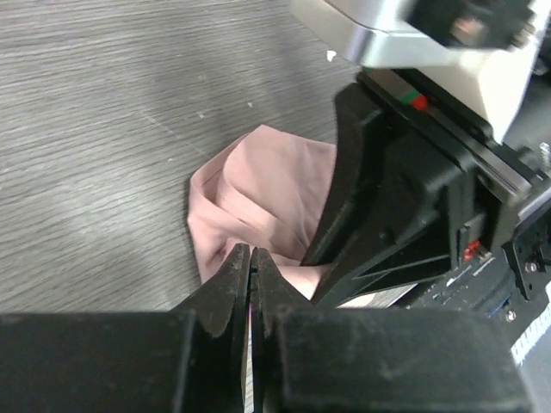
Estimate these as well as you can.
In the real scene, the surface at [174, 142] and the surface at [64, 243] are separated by 0.077m, point to point.
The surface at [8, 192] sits 0.160m from the camera.
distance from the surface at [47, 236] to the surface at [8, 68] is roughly 0.079m
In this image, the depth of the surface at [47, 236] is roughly 0.167m.
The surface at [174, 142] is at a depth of 0.204m.
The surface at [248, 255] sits 0.128m from the camera.
